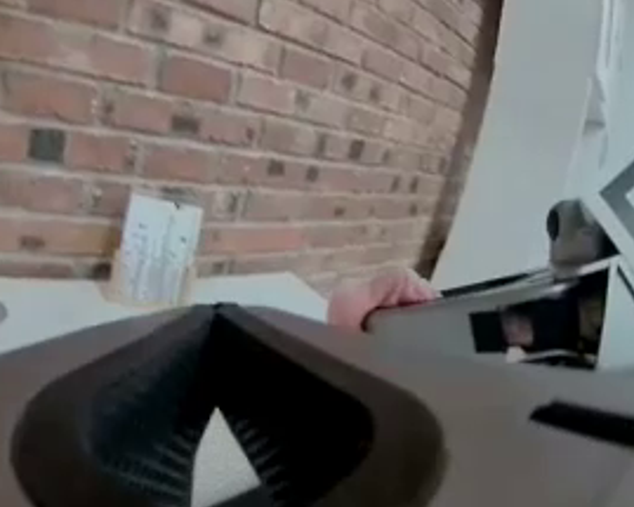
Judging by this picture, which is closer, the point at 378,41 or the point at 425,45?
the point at 378,41

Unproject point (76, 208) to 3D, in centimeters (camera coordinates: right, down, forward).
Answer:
(-29.5, -4.1, 37.8)

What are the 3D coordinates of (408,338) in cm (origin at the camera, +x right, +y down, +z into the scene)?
(4.6, 4.3, 19.1)

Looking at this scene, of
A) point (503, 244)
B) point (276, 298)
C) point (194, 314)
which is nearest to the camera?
point (194, 314)

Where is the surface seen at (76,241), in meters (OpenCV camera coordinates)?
(-0.304, 0.002, 0.398)

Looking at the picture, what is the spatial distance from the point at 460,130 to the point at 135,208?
90.0 centimetres

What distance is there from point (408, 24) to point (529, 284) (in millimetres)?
670

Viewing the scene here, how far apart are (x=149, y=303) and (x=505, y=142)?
0.88m

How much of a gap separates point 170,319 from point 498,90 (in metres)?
1.00

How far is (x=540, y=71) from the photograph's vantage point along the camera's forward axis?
0.78m

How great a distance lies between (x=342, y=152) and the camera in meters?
0.66

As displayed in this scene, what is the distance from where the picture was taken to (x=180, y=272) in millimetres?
429

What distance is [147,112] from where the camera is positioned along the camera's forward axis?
1.244 feet

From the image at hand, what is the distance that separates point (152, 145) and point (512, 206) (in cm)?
85.7

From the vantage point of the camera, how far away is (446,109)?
0.87m

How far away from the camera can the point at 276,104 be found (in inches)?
20.08

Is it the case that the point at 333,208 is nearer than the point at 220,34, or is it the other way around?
the point at 220,34

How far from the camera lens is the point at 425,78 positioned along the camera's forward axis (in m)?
0.75

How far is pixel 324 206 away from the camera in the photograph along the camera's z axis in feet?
2.27

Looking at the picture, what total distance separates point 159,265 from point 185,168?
139 mm

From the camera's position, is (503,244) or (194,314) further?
(503,244)

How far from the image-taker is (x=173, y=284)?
1.406 feet

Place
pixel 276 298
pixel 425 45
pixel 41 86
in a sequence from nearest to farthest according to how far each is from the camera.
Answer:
pixel 41 86 → pixel 276 298 → pixel 425 45
